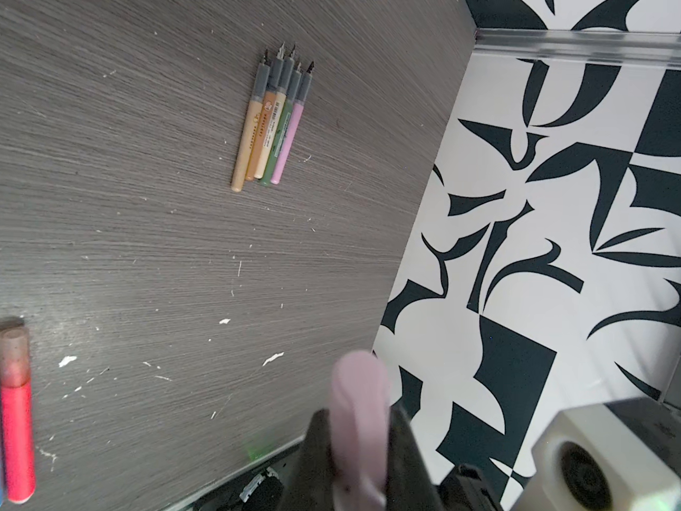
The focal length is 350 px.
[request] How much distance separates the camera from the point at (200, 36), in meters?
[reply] 0.273 meters
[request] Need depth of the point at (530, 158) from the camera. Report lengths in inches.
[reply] 24.6 inches
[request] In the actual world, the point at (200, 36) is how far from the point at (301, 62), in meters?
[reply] 0.109 meters
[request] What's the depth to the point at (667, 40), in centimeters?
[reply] 50.2 centimeters
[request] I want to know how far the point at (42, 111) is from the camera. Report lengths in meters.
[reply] 0.221 meters
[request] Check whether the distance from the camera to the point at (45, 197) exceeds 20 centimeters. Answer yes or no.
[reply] Yes
